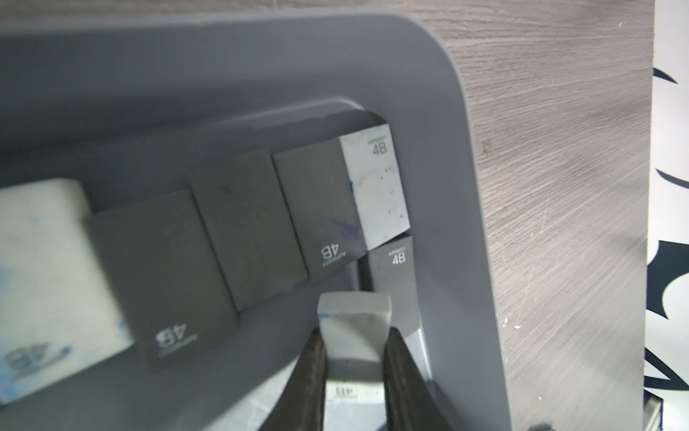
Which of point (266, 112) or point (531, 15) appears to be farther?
point (531, 15)

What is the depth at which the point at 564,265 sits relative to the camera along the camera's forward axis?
0.209 m

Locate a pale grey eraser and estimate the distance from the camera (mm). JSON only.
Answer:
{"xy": [354, 313], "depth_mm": 75}

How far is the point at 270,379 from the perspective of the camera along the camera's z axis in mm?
93

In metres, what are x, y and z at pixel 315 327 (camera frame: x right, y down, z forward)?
(-0.015, 0.047, 0.100)

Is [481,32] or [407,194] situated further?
[481,32]

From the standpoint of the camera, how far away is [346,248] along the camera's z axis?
0.093 metres

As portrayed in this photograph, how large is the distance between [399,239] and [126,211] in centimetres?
9.3

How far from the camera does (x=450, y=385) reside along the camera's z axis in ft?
0.415

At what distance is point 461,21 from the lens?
12.9 centimetres

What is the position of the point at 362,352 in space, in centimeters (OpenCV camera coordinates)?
(0.4, 4.4, 7.9)

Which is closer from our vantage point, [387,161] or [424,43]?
[424,43]

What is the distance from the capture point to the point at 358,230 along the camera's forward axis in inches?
3.74

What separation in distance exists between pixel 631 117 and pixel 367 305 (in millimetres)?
369

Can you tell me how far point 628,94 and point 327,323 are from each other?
1.231 feet

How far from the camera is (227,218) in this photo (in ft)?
0.239

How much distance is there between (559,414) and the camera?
227mm

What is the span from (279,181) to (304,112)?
2.9cm
